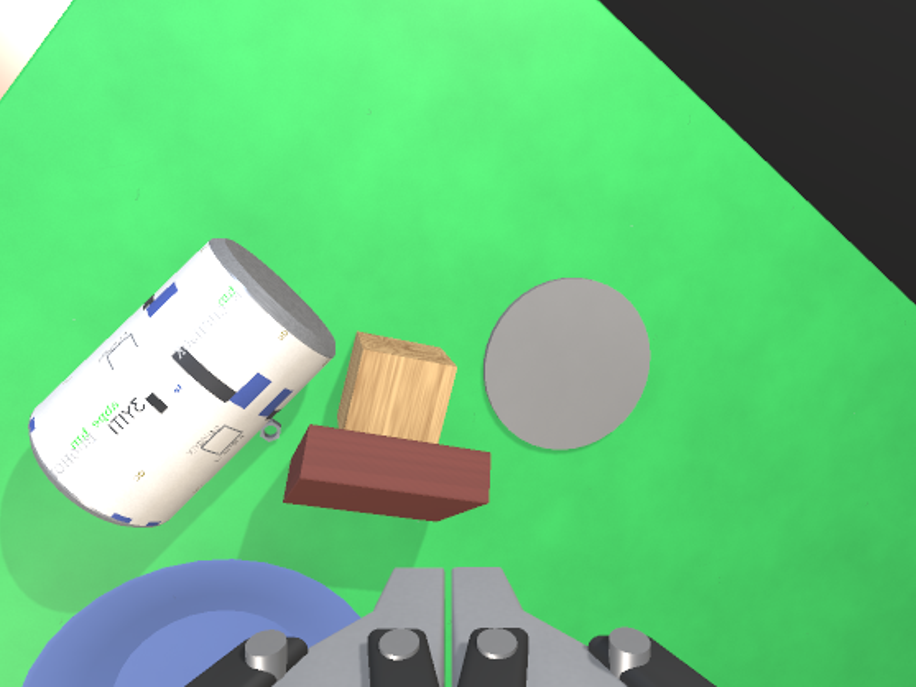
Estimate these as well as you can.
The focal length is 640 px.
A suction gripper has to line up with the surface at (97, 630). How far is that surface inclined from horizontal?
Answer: approx. 26°
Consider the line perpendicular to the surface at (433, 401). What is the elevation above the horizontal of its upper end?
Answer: approx. 90°
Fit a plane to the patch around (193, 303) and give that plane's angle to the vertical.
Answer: approx. 51°
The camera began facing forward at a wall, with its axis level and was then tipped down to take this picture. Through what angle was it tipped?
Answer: approx. 71°
